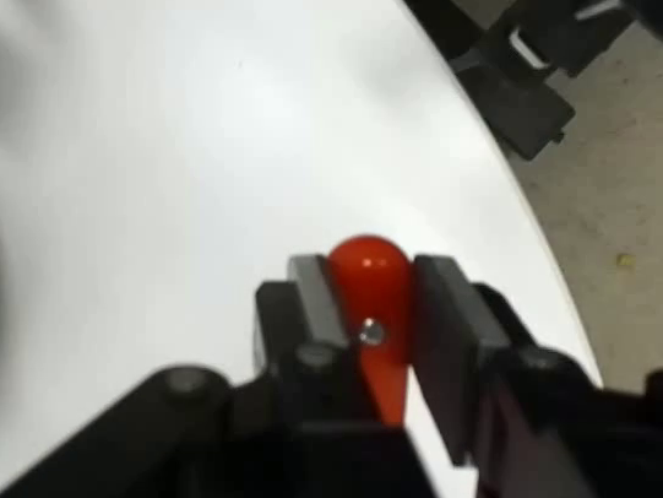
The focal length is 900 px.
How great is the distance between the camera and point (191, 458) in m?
0.107

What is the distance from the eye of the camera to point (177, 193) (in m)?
0.302

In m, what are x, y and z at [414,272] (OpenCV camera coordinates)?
(0.015, 0.004, 0.166)

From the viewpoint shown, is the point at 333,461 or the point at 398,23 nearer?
the point at 333,461

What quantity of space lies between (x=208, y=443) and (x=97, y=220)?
20.5 centimetres

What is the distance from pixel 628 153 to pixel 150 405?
42.09 inches

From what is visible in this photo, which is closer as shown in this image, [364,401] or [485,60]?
[364,401]

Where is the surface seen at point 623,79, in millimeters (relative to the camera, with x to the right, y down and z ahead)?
(332, -197, 1090)

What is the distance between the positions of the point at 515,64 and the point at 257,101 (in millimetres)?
82

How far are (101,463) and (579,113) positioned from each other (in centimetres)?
105.7

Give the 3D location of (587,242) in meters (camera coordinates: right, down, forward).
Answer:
(0.301, -0.009, 1.129)

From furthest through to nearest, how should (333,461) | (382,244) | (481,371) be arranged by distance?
(382,244), (481,371), (333,461)

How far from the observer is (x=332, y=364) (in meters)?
0.127

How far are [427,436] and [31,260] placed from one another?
0.491ft

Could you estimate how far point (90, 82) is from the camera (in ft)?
0.963

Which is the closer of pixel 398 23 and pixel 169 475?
pixel 169 475

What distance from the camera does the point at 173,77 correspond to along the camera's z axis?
11.63 inches

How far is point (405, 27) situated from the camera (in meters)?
0.298

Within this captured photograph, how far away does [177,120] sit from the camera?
0.298 metres

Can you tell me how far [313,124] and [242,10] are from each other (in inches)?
1.75

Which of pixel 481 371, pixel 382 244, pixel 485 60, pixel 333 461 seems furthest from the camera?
pixel 485 60

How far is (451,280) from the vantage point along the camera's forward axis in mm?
161

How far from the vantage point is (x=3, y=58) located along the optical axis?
0.290 meters
